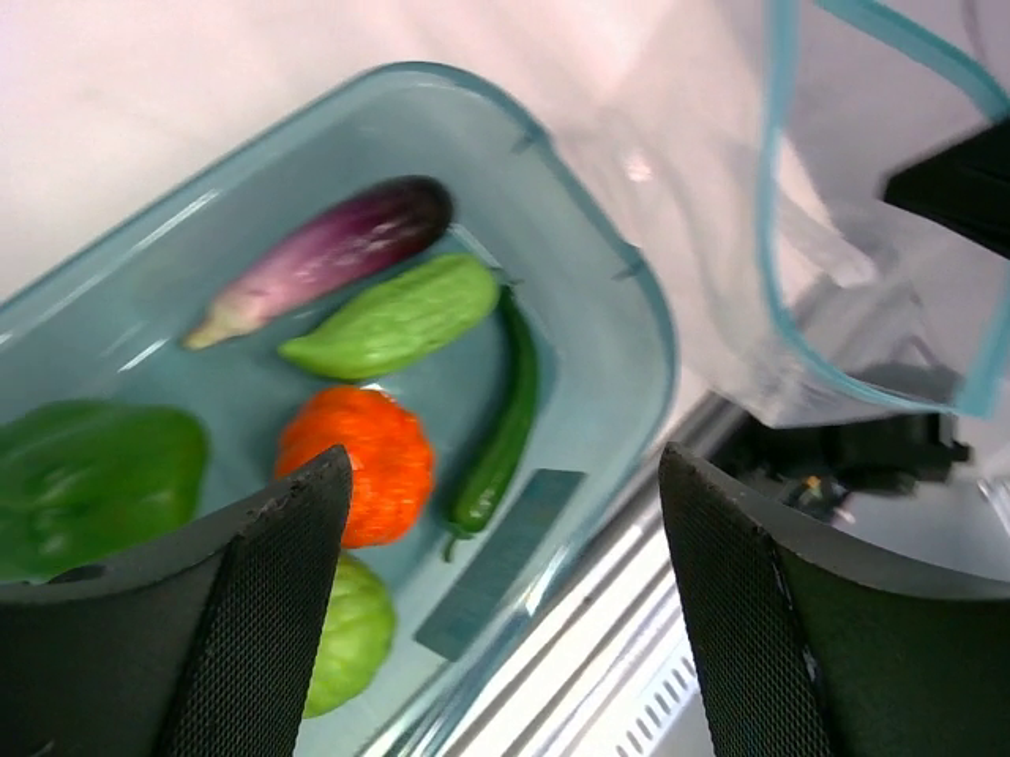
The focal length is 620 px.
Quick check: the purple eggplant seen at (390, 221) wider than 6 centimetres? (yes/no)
No
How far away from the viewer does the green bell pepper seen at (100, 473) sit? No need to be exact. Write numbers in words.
Twenty-two centimetres
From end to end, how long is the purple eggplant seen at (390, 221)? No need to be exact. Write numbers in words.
Fifteen centimetres
